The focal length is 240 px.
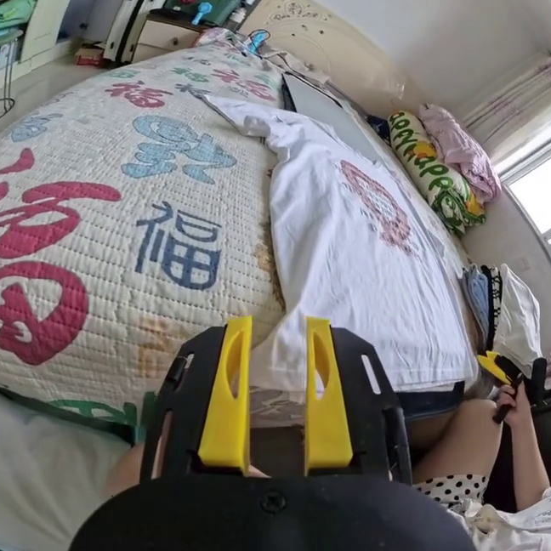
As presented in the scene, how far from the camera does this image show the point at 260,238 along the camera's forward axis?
14.53 inches

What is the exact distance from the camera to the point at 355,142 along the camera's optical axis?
3.590ft

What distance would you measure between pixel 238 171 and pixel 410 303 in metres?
0.469

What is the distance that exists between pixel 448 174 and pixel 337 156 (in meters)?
1.541

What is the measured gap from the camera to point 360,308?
1.263 ft

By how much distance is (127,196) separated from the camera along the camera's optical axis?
0.893ft

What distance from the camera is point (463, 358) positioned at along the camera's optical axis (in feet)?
1.943

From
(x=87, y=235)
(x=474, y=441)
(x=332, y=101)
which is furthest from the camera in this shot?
(x=332, y=101)

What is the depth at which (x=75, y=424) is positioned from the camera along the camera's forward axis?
320 millimetres

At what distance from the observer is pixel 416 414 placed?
40.4cm

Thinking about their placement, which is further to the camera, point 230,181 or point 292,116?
point 292,116

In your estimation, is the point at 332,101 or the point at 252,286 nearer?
the point at 252,286

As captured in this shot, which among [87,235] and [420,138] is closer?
[87,235]

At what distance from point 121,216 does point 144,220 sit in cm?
3.0

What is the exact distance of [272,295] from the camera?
314mm

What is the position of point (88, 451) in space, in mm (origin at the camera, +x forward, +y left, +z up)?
(292, 374, -324)

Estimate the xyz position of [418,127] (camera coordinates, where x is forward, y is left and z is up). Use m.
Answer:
(1.986, -1.446, 1.593)

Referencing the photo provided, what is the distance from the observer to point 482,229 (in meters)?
1.843

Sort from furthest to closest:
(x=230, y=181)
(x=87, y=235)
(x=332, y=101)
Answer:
(x=332, y=101) > (x=230, y=181) > (x=87, y=235)

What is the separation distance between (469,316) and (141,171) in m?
1.302

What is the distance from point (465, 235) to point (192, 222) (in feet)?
8.845

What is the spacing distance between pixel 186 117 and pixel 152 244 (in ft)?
1.276

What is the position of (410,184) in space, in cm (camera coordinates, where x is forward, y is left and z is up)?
(165.6, -104.1, 74.9)
